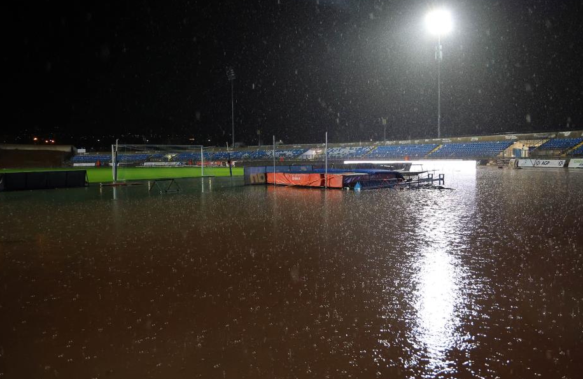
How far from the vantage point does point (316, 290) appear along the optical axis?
496 centimetres

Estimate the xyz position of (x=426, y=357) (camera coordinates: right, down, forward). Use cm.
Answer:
(115, 143, 330)

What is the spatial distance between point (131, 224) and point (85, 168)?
43.7m

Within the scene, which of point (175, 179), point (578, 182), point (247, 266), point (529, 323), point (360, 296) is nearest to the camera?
point (529, 323)

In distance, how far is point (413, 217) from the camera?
10.5 meters

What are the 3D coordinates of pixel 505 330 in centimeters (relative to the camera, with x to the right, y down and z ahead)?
(209, 138, 379)

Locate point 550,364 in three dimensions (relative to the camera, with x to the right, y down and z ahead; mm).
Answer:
(2116, 1423, 3156)

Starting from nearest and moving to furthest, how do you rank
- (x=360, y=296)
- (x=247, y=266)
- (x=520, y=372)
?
(x=520, y=372) → (x=360, y=296) → (x=247, y=266)

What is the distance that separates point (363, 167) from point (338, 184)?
10630 mm

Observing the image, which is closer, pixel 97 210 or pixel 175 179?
pixel 97 210

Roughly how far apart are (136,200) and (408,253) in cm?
1248

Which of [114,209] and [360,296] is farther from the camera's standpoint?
[114,209]

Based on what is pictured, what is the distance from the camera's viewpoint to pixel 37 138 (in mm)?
71748

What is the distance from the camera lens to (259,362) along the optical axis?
10.6ft

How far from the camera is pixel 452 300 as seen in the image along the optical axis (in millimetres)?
4579

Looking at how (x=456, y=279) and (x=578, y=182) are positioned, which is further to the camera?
(x=578, y=182)

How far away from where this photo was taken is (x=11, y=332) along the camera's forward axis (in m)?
3.89

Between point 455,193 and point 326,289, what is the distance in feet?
44.6

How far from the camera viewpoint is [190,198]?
1652 cm

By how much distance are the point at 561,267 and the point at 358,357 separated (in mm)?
4384

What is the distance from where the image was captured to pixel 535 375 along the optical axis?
3001mm

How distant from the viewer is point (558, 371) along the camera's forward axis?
10.0ft

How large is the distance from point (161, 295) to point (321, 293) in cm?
200
